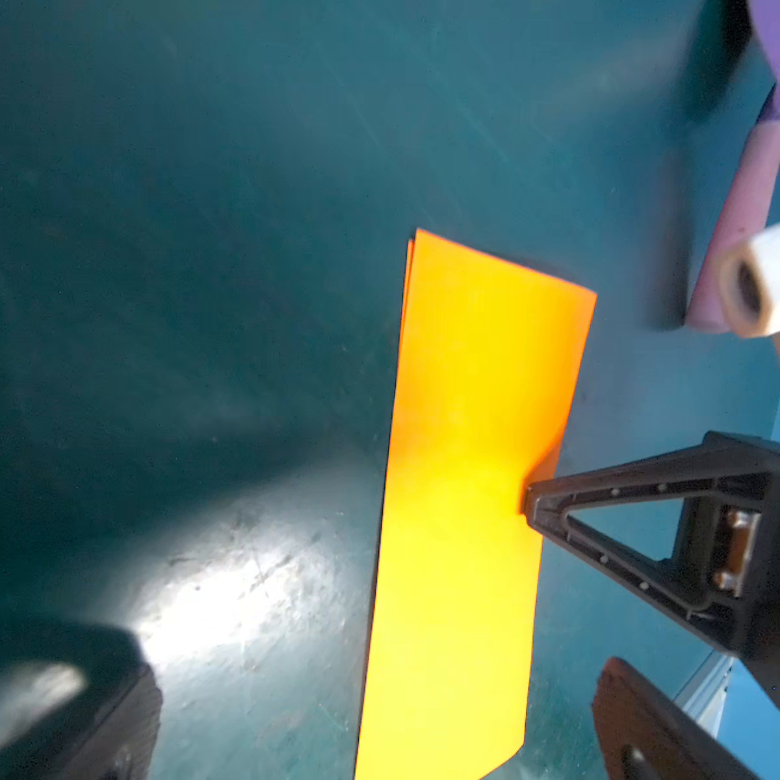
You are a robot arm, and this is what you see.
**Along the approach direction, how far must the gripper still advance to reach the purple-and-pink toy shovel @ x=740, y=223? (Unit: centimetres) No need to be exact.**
19 cm.

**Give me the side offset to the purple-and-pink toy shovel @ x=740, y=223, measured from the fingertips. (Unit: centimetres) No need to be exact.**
Right 20 cm.

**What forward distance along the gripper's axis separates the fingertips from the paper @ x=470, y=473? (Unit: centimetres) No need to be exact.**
7 cm.

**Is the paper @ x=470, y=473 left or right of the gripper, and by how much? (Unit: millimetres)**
Right 35 mm.

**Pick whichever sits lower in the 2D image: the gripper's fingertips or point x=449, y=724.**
Point x=449, y=724.

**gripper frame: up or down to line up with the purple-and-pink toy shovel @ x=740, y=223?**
Up.

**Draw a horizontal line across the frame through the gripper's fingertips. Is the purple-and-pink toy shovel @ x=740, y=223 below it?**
No.

